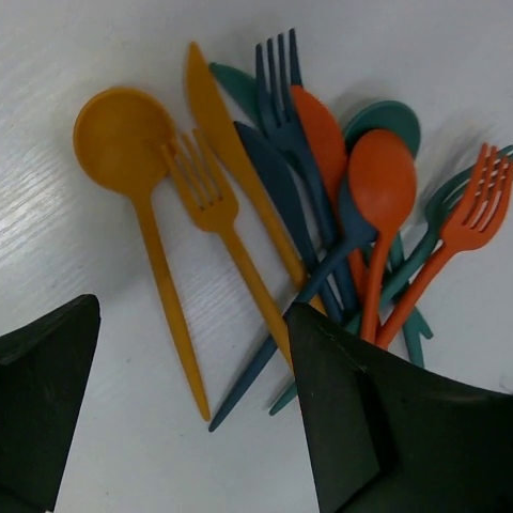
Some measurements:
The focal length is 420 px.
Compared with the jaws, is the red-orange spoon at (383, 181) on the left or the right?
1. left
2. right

2

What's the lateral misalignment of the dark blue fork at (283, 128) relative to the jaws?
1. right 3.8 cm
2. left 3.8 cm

1

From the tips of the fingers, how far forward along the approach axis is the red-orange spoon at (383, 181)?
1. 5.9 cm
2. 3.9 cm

1

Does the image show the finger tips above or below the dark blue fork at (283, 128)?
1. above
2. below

2

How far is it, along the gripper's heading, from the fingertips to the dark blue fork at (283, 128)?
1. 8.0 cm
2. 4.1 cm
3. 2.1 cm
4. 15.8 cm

1

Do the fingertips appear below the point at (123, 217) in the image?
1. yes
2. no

1

